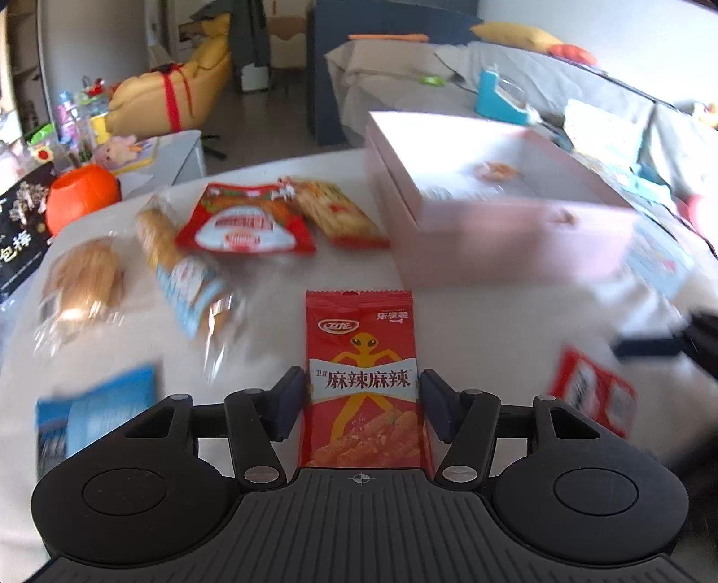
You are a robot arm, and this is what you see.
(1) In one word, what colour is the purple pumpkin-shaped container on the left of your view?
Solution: Orange
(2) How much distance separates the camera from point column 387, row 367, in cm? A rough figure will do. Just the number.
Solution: 15
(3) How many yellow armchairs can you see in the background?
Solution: Just one.
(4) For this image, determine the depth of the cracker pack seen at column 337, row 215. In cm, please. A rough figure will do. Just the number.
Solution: 23
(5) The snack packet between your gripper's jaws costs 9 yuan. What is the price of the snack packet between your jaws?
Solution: 9 yuan
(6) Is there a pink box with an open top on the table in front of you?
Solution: Yes, there is.
